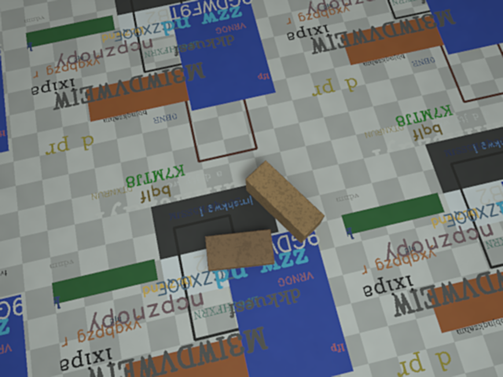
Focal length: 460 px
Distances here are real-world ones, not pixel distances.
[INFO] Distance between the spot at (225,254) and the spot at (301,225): 8.1 cm
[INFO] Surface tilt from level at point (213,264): 1°
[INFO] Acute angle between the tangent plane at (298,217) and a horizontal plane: 0°
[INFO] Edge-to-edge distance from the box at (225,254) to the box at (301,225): 1.4 cm
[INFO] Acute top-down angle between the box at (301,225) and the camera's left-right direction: 45°
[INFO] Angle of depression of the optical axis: 73°
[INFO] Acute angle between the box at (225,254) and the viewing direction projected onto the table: 87°
